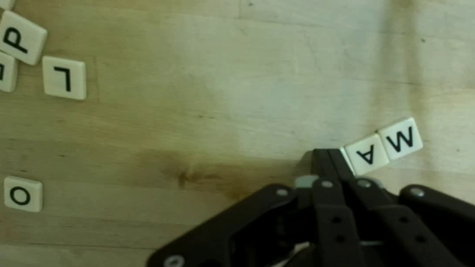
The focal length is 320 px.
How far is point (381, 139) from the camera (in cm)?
17.1
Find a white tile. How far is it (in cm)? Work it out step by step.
Position in the image: (20, 36)
Edge pixels: (11, 55), (29, 20)
Apparent size = sqrt((29 - 11)^2 + (55 - 20)^2) = 39 px
True size: about 1.9 cm
Depth = focal length * true size / apparent size = 320 * 1.9 / 39 = 15.6 cm
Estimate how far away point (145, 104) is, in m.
0.165
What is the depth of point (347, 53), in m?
0.157
